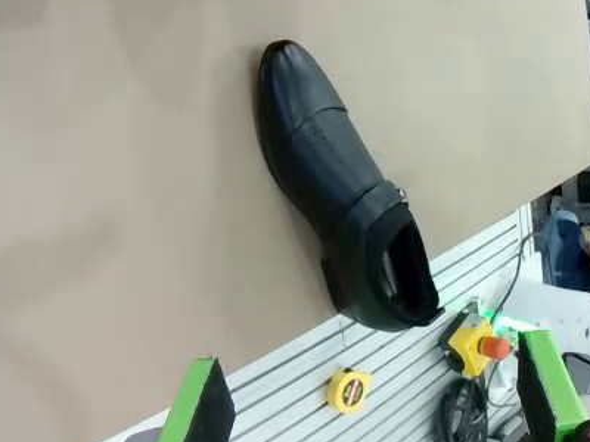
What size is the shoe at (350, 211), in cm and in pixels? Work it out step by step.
Real size ≈ 26.1 cm
Edges: (271, 46), (406, 327)
Apparent size = √((406 − 271)² + (327 − 46)²) = 312 px
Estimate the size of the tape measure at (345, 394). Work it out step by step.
Real size ≈ 6.0 cm
Edges: (340, 412), (354, 371)
Apparent size = √((354 − 340)² + (412 − 371)²) = 43 px
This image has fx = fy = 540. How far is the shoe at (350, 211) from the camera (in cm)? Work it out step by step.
Depth = focal length × real size / apparent size = 540 × 26.1 / 312 = 45.2 cm
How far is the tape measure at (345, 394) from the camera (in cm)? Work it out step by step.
Depth = focal length × real size / apparent size = 540 × 6.0 / 43 = 75.3 cm
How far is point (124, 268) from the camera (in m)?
0.363
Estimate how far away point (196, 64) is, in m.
0.393
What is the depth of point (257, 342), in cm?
45.1
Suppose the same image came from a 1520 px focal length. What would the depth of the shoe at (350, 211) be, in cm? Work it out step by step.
Depth = focal length × real size / apparent size = 1520 × 26.1 / 312 = 127.2 cm
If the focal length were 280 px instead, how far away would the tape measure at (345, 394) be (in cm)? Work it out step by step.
Depth = focal length × real size / apparent size = 280 × 6.0 / 43 = 39.1 cm
